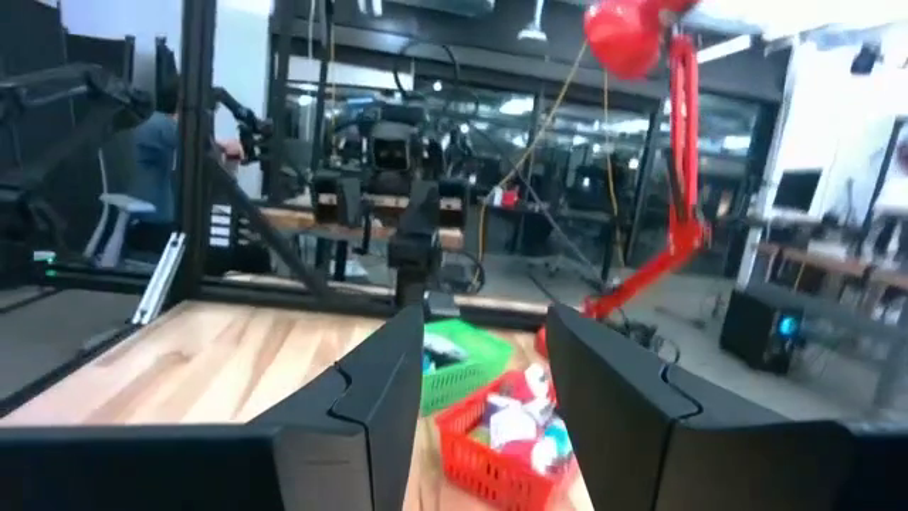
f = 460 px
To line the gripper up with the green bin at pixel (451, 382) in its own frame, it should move 13 millimetres to the left and 259 millimetres down.
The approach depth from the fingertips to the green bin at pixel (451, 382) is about 337 millimetres.
